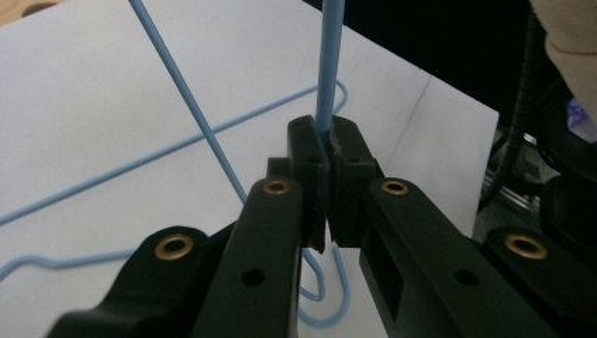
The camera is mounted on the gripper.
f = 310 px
Where along the depth axis is the blue rod at [325, 85], counting from the camera? Reply in plain English.
Answer:
Measured from the camera, the blue rod at [325, 85] is 10.4 centimetres away.
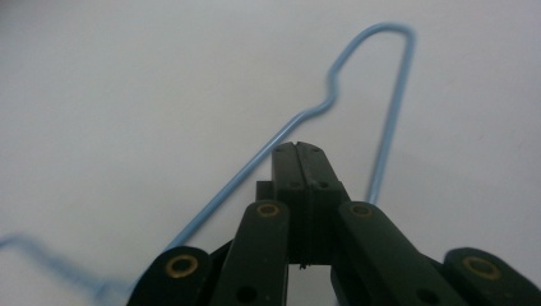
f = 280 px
Where along the depth axis is the surface at [536, 123], counting from the camera? Reply in plain English.
Answer:
Measured from the camera, the surface at [536, 123] is 14.5 centimetres away.
